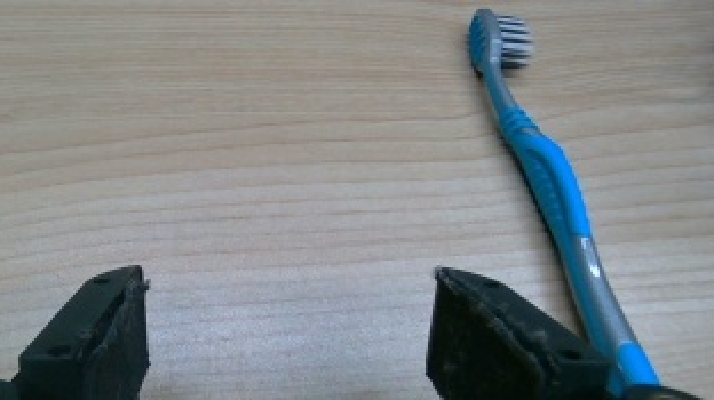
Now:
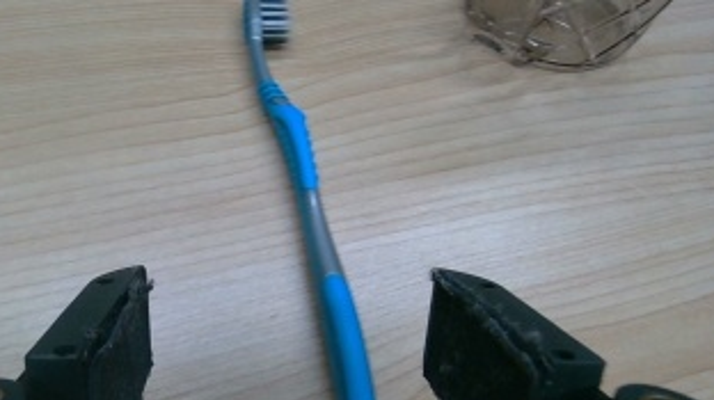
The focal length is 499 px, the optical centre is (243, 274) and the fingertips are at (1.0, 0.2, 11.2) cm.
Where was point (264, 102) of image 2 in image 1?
[507, 131]
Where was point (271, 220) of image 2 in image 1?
[521, 266]
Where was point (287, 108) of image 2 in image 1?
[541, 140]
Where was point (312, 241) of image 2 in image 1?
[583, 297]
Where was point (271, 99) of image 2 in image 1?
[519, 128]
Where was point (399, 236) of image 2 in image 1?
[681, 305]
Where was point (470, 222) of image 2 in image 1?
out of view
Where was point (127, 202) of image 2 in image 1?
[354, 223]
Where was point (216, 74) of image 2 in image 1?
[441, 95]
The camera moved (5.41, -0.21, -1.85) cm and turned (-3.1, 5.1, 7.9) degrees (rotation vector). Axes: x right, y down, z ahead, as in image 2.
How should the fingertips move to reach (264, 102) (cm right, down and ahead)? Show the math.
Same point in image 1: (507, 131)
Lens distortion: small
With the camera's turn undone = (507, 131) rotated by (3.1, -5.1, -7.9) degrees = (434, 76)
Shift in x = 434 − 264 = 170 px
Pixels from centre = 434 − 243 = 191 px
Depth = (focal length × move right − pixels from centre × move ahead) ÷ shift = (499 × 5.41 − 191 × (-1.85)) ÷ 170 = (2699.59 − (-353.35)) ÷ 170 = 3052.94 ÷ 170 = 18.0 cm
Right of the camera = (x − centre x) × depth ÷ focal length = (264 − 243) × 18.0 ÷ 499 = 0.8 cm
Down from the camera = (y − centre y) × depth ÷ focal length = (102 − 274) × 18.0 ÷ 499 = -6.2 cm
From the fingertips = (right, down, depth) − fingertips = (0.8, -6.2, 18.0) − (1.0, 0.2, 11.2) = (-0.2, -6.4, 6.8) cm
Between the fingers? no
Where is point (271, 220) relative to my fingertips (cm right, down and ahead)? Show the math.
Same point in image 1: (521, 266)
Lens distortion: small
With the camera's turn undone = (521, 266) rotated by (3.1, -5.1, -7.9) degrees = (461, 206)
Shift in x = 461 − 271 = 190 px
Pixels from centre = 461 − 243 = 218 px
Depth = (focal length × move right − pixels from centre × move ahead) ÷ shift = (499 × 5.41 − 218 × (-1.85)) ÷ 190 = (2699.59 − (-403.3)) ÷ 190 = 3102.89 ÷ 190 = 16.3 cm
Right of the camera = (x − centre x) × depth ÷ focal length = (271 − 243) × 16.3 ÷ 499 = 0.9 cm
Down from the camera = (y − centre y) × depth ÷ focal length = (220 − 274) × 16.3 ÷ 499 = -1.8 cm
From the fingertips = (right, down, depth) − fingertips = (0.9, -1.8, 16.3) − (1.0, 0.2, 11.2) = (-0.1, -2.0, 5.1) cm
Between the fingers? no
